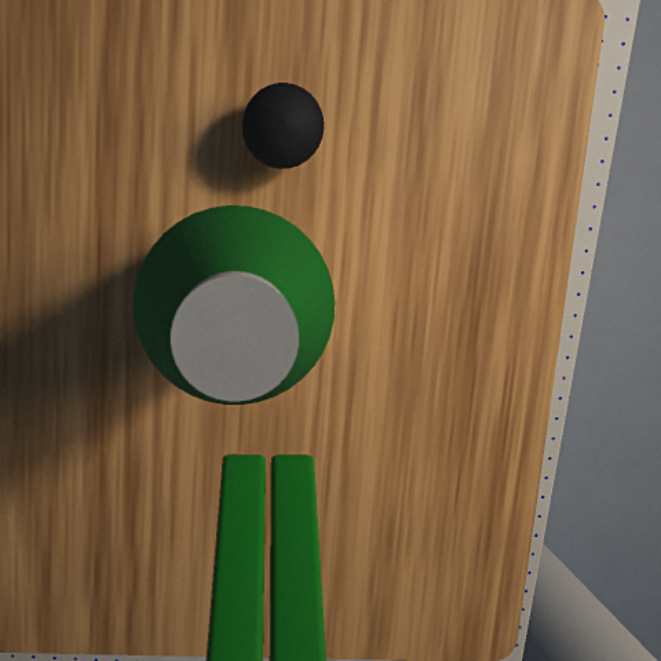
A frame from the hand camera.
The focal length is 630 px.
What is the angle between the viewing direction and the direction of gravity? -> 13°.
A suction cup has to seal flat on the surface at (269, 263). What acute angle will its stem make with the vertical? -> 63°.
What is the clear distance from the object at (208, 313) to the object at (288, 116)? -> 2.5 centimetres.
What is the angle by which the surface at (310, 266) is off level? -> 63°.
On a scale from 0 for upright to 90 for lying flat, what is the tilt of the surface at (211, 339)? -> 90°.
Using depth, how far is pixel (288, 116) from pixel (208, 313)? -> 16.9 centimetres.
